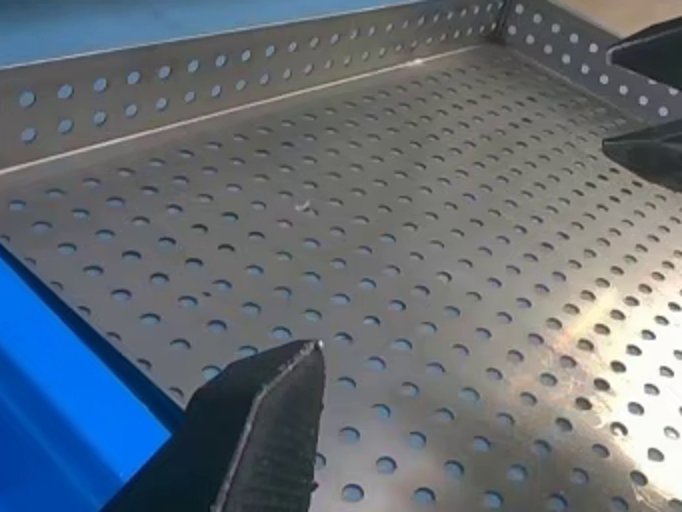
<question>Are the camera and the surface at <341, 481> separated by more than 38 centimeters? Write 1 for yes and 0 for no.</question>
<answer>0</answer>
<question>I'm checking: the surface at <645, 451> further than 11 centimeters from the camera? Write 1 for yes and 0 for no.</question>
<answer>1</answer>
<question>What's the camera's distance to the surface at <365, 11>?</question>
<answer>43.1 centimeters</answer>
<question>What depth does the camera see the surface at <159, 283> at?</question>
<answer>26.8 centimeters</answer>
<question>Measured from the camera, is the surface at <31, 303> farther than the surface at <163, 73>? Write 1 for yes and 0 for no.</question>
<answer>0</answer>
<question>How distant is the surface at <341, 481> from the surface at <645, 451>?</question>
<answer>10.8 centimeters</answer>
<question>How far are the surface at <31, 333> and the surface at <31, 303> from each other?</question>
<answer>0.9 centimeters</answer>
<question>For the log: distance between the surface at <163, 73> and the surface at <365, 11>?</question>
<answer>13.4 centimeters</answer>
